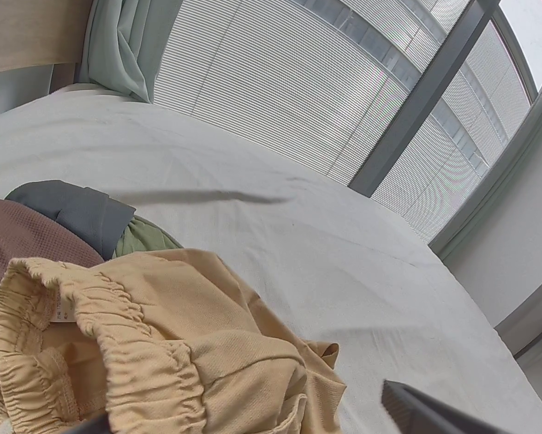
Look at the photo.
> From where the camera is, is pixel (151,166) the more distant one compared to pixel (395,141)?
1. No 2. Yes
1
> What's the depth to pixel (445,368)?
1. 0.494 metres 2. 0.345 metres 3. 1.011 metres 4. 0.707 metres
2
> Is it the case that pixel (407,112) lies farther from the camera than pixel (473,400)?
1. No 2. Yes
2
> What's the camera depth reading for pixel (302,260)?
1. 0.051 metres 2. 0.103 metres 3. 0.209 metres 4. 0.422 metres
4
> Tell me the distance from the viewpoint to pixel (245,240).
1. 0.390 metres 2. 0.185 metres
1
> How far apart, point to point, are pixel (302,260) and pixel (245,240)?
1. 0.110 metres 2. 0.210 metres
1
